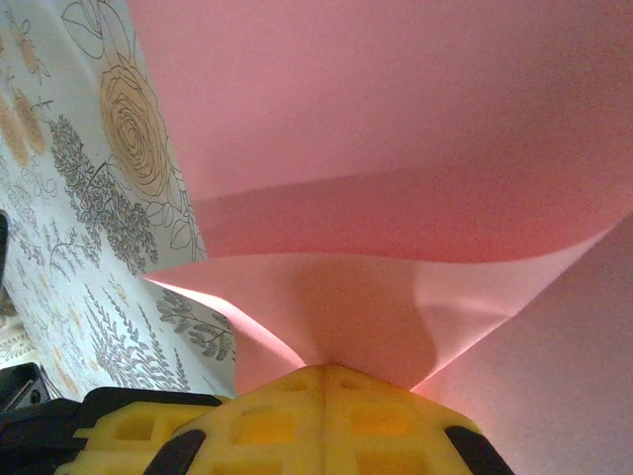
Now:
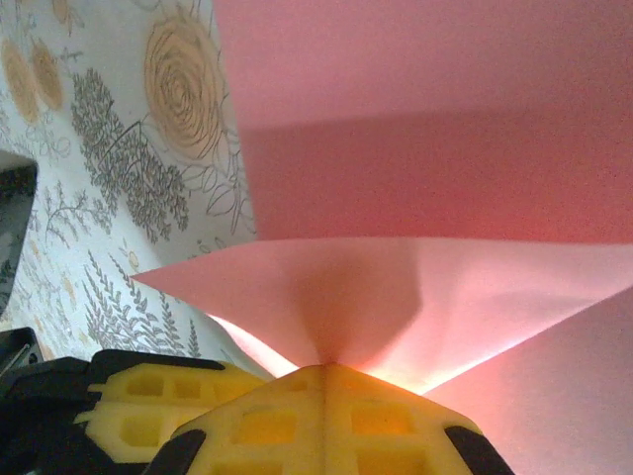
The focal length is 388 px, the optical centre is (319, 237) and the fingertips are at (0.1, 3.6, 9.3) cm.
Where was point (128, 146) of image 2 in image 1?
[100, 186]
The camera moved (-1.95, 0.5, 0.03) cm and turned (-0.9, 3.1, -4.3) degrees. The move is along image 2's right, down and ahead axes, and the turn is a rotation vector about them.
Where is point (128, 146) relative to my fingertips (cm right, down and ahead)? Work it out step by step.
In image 1: (100, 186)
Lens distortion: small
Corrected for the turn = (100, 186) rotated by (0.9, -3.1, 4.3) degrees = (76, 160)
Disparity in x = 76 − 128 = -52 px
Pixels from centre = 76 − 319 = -243 px
Depth = (focal length × move right − pixels from centre × move ahead) ÷ disparity = (388 × (-1.95) − (-243) × 0.03) ÷ (-52) = (-756.6 − (-7.29)) ÷ (-52) = -749.31 ÷ (-52) = 14.4 cm
Right of the camera = (x − centre x) × depth ÷ focal length = (128 − 319) × 14.4 ÷ 388 = -7.1 cm
Down from the camera = (y − centre y) × depth ÷ focal length = (146 − 237) × 14.4 ÷ 388 = -3.4 cm
From the fingertips = (right, down, depth) − fingertips = (-7.1, -3.4, 14.4) − (0.1, 3.6, 9.3) = (-7.2, -7.0, 5.1) cm
Is that point where the fingertips would close? no
